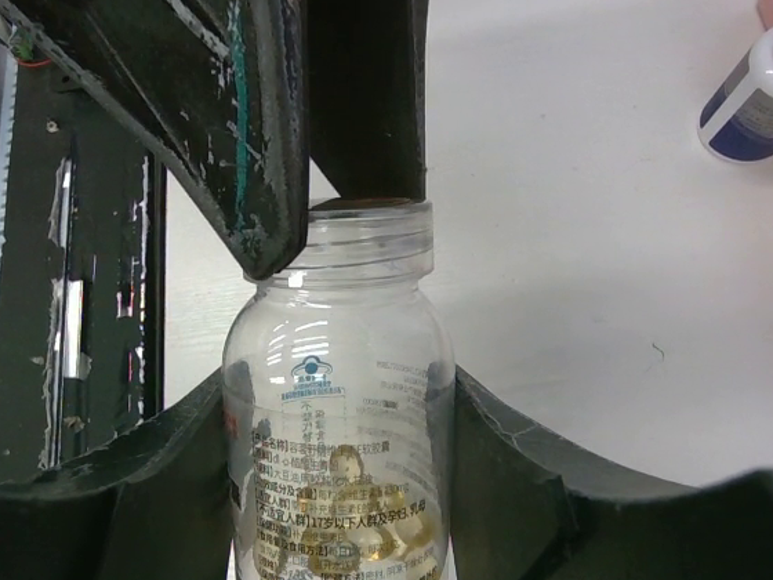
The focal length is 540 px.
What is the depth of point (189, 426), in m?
0.096
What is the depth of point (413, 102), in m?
0.105
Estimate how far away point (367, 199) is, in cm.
11.5
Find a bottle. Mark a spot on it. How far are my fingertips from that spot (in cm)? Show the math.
Where the fingertips would meet: pixel (342, 370), depth ≈ 14.9 cm
Bottle: pixel (338, 355), depth ≈ 9.9 cm
Forward = object depth − fingertip depth = 9.9 − 14.9 = -5.0 cm
Right of the fingertips ≈ 0.0 cm
Down from the fingertips ≈ -0.8 cm
Total distance = √(forward² + right² + down²) = √((-5.0)² + 0.0² + (-0.8)²) = 5.1 cm
